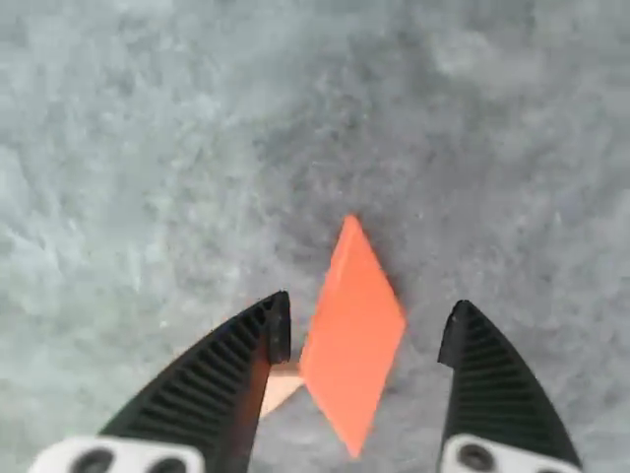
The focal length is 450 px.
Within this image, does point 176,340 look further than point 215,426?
Yes

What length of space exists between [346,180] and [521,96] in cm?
4.9

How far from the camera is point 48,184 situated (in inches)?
5.07

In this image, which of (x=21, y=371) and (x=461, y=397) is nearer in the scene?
(x=461, y=397)

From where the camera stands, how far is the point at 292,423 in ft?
0.500

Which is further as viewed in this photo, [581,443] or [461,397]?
[581,443]

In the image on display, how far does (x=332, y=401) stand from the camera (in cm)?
12.7

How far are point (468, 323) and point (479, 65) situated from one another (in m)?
0.064

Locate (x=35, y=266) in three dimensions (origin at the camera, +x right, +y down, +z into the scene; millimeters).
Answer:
(-84, 11, 138)

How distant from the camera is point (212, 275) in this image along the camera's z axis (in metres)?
0.135

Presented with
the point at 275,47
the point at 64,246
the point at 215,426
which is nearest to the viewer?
the point at 215,426

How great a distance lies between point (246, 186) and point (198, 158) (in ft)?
0.050

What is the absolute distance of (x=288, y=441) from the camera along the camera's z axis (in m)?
0.155

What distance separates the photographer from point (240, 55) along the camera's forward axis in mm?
115

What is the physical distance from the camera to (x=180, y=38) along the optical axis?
114 mm

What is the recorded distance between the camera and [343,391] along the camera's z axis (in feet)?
0.420

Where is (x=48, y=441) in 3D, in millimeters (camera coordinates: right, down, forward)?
(-94, 76, 161)

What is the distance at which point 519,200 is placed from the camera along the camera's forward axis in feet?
0.404

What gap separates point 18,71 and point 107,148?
0.030 meters

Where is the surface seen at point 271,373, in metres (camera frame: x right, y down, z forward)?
(-0.012, 0.045, 0.142)

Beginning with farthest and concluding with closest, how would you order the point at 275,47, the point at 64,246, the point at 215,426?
the point at 64,246, the point at 275,47, the point at 215,426
